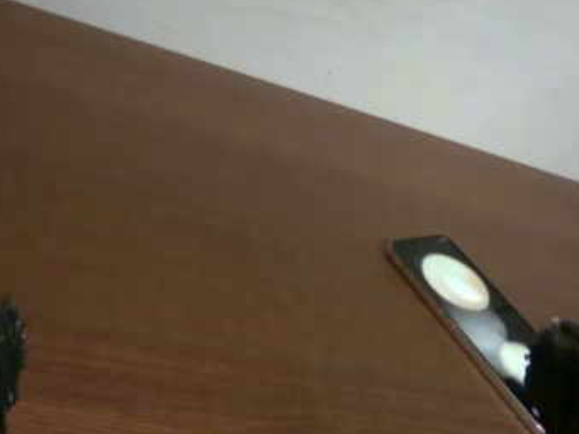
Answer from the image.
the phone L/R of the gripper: right
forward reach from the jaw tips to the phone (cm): 22.9
